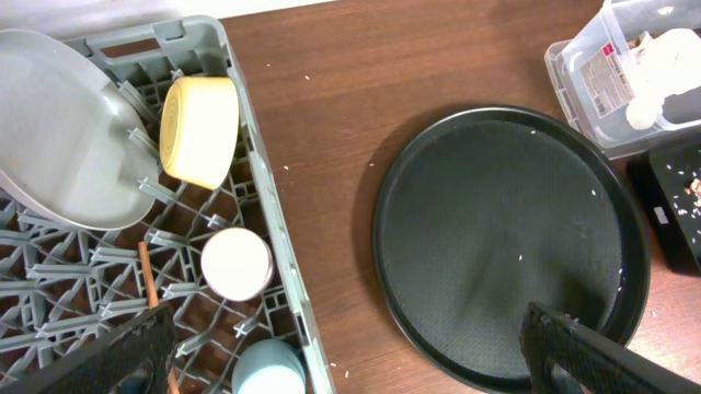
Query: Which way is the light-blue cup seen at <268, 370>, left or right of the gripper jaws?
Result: Left
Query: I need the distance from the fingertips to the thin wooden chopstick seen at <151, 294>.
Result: 0.365 meters
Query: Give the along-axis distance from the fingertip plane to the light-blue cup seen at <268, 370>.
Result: 0.136 meters
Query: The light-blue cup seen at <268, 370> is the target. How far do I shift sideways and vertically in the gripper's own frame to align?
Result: Left: 0.070 meters / down: 0.193 meters
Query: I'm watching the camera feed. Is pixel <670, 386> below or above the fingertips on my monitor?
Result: Below
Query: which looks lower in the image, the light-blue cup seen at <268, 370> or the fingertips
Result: The light-blue cup seen at <268, 370>
